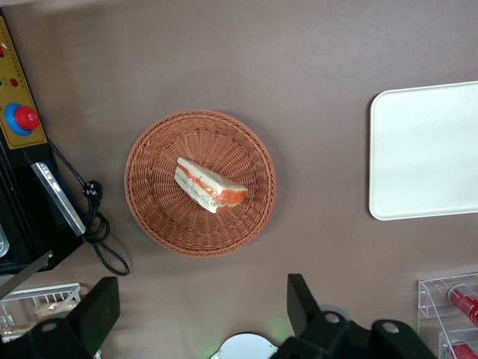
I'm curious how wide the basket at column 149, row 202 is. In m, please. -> 0.29 m
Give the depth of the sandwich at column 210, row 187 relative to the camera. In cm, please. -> 50 cm
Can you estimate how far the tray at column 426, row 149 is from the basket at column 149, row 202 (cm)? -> 57 cm
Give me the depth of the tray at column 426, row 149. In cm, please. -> 58 cm
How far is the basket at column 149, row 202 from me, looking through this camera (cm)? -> 60 cm
